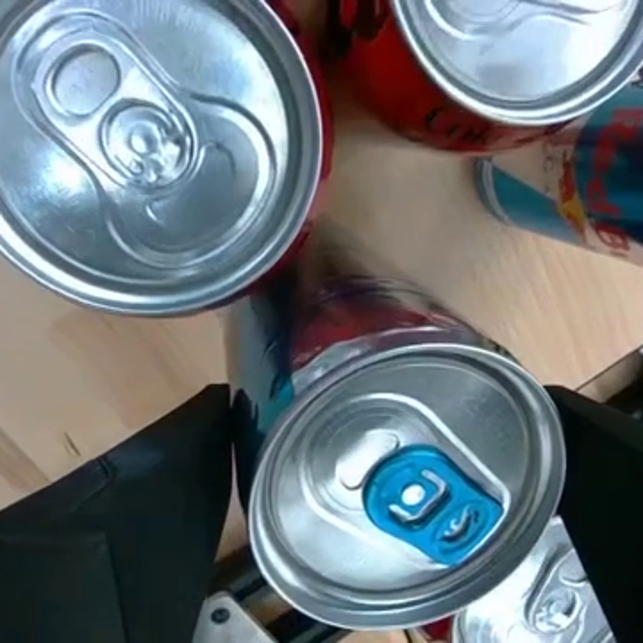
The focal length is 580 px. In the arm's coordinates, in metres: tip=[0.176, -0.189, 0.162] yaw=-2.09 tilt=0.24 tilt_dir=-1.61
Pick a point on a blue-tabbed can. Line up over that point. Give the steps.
Blue-tabbed can: pixel (402, 483)
Where the gripper would land: (403, 415)
Error right in the picture: about -0.008 m
Error up in the picture: about 0.001 m
Picture right, in the arm's axes = (cos(yaw), sin(yaw)) = (cos(-2.09), sin(-2.09)) = (-0.496, -0.868)
Picture up, in the arm's axes = (-sin(yaw), cos(yaw)) = (0.868, -0.496)
Move = error right * picture right + error up * picture up = -0.008 * (-0.496, -0.868) + 0.001 * (0.868, -0.496) = (0.005, 0.006) m
New position = tip + move = (0.176, -0.189) + (0.005, 0.006) = (0.181, -0.183) m
Length of the move = sqrt(0.005^2 + 0.006^2) = 0.008 m
Lined up before the move (within 0.02 m)? 0.008 < 0.02, so yes
